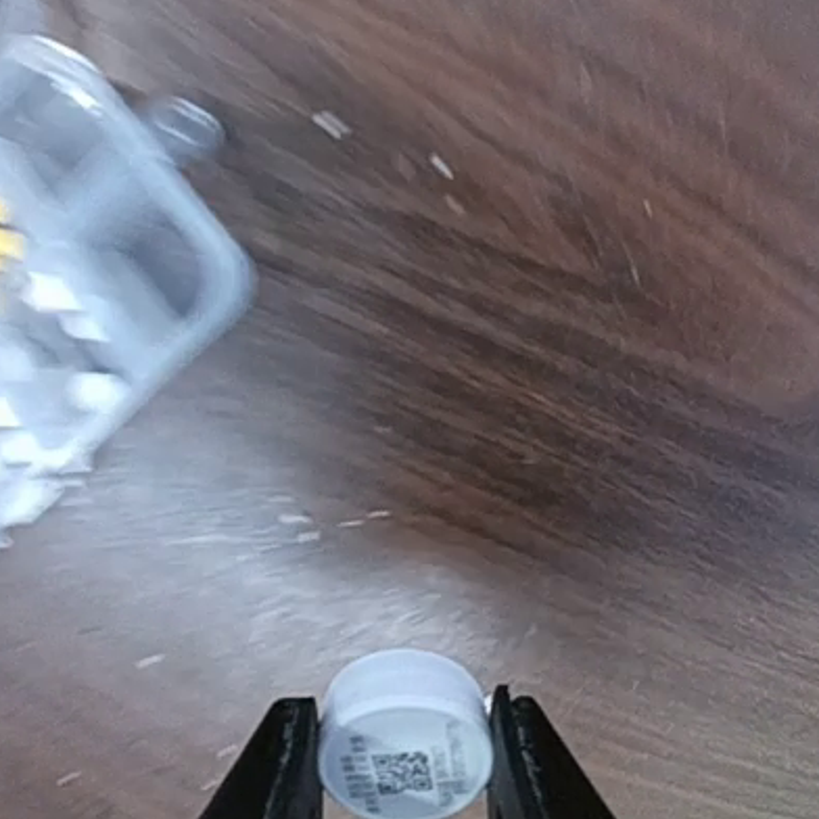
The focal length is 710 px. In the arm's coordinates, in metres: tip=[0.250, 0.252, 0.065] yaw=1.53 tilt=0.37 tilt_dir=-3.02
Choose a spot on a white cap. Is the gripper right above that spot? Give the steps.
White cap: pixel (408, 751)
Going straight down, the gripper lands at: (404, 729)
Gap right in the picture ≈ 0.001 m
Gap up in the picture ≈ 0.002 m
Picture right, in the arm's axes = (cos(yaw), sin(yaw)) = (cos(1.53), sin(1.53)) = (0.041, 0.999)
Picture up, in the arm's axes = (-sin(yaw), cos(yaw)) = (-0.999, 0.041)
Move = gap right · picture right + gap up · picture up = 0.001 · (0.041, 0.999) + 0.002 · (-0.999, 0.041) = (-0.002, 0.001) m
Target = tip + move = (0.250, 0.252) + (-0.002, 0.001) = (0.248, 0.253) m
Length of the move = √((-0.002)² + 0.001²) = 0.002 m
Lined up (within 0.02 m)? 0.002 < 0.02, so yes
